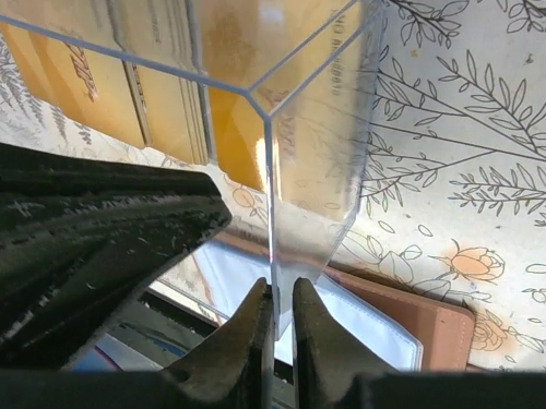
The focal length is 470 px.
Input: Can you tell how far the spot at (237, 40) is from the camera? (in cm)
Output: Looks like 15.8 centimeters.
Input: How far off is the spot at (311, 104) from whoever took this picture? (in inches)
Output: Somewhere near 6.3 inches.
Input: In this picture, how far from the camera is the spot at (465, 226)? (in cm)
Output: About 16.1 centimeters.
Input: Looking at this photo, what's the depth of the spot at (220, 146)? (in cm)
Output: Looks like 20.0 centimeters.
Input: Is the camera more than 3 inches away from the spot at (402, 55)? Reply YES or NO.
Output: YES
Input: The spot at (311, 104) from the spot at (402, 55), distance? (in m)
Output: Estimated: 0.035 meters.
